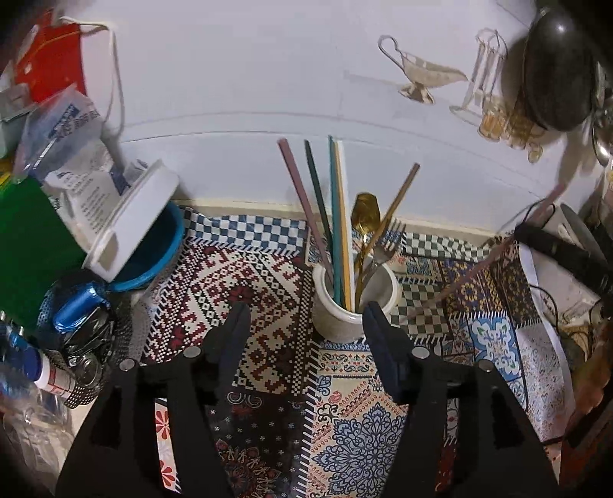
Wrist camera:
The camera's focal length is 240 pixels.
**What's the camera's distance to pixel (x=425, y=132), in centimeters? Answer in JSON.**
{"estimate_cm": 27.8}

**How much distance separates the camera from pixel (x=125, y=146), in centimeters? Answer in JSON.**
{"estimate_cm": 28.7}

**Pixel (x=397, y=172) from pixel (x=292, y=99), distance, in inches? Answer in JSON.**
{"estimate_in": 7.5}

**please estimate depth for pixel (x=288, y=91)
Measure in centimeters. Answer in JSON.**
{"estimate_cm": 24.9}

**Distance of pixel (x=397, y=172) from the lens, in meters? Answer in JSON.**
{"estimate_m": 0.334}

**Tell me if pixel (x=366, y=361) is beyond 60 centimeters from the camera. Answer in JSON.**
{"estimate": false}

